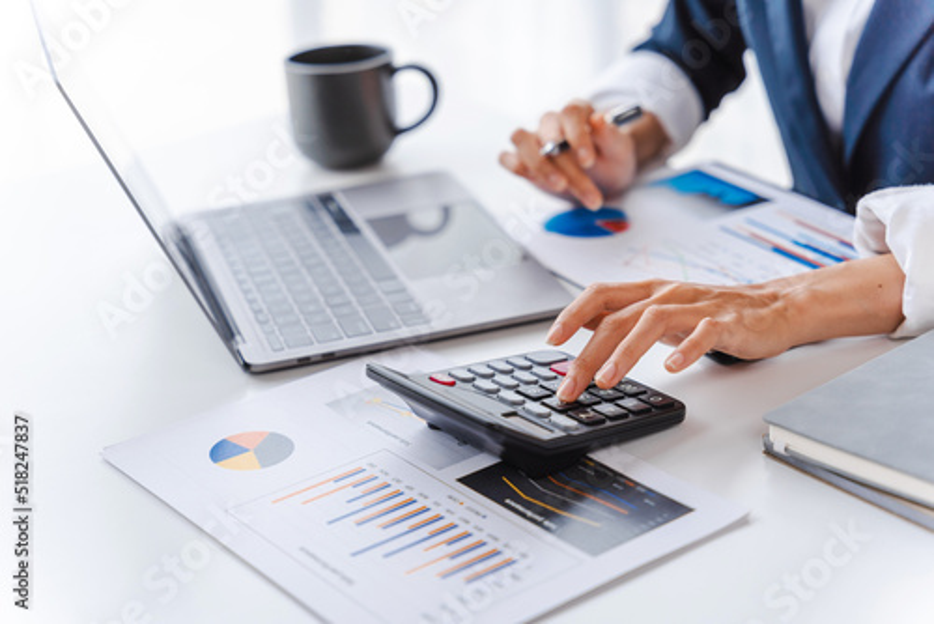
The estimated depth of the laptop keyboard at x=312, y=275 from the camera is 112.8 centimeters.
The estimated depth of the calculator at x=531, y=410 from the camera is 93.2 centimeters.
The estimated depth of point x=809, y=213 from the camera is 119.0 centimeters.
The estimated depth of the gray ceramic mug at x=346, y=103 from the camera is 131.1 centimeters.
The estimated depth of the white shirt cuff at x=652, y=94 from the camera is 134.9 centimeters.
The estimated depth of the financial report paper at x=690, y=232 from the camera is 117.9 centimeters.
